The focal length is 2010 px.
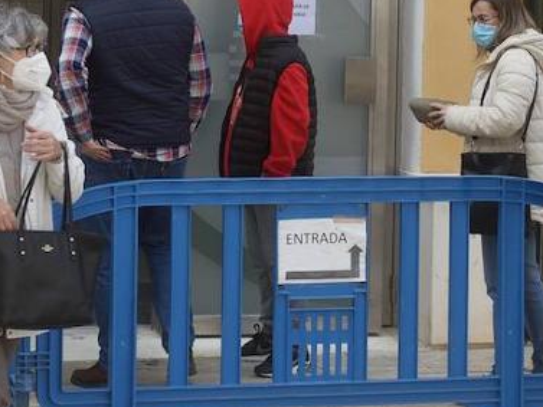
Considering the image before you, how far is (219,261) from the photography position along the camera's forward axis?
8.98m

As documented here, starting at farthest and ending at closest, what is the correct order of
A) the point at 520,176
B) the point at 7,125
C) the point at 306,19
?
the point at 306,19 > the point at 520,176 > the point at 7,125

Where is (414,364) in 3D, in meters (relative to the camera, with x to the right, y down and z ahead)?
(0.46, 0.52, 6.47)

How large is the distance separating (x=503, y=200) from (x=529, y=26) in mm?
1373

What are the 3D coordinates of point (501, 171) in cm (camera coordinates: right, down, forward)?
(86, -12, 757)

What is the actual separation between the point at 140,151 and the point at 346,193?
63.6 inches

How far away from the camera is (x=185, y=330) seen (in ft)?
20.8

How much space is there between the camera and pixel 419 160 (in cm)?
885

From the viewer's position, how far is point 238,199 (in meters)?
6.21

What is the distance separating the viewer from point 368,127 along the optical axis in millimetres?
8985

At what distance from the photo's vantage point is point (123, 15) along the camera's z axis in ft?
25.1

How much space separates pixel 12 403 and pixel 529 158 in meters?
2.35

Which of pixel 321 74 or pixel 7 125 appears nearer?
pixel 7 125

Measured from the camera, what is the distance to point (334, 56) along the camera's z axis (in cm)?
890

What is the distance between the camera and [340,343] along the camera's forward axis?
6.44 m

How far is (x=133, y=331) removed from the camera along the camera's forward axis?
20.2ft

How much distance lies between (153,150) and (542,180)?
1508 millimetres

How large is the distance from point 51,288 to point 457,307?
154 centimetres

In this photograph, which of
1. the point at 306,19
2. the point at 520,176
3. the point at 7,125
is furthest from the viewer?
the point at 306,19

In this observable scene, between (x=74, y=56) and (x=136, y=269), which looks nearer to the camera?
(x=136, y=269)

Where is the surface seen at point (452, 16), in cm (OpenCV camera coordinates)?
(79, -82, 880)

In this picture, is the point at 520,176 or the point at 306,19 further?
the point at 306,19

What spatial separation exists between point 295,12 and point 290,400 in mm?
2828
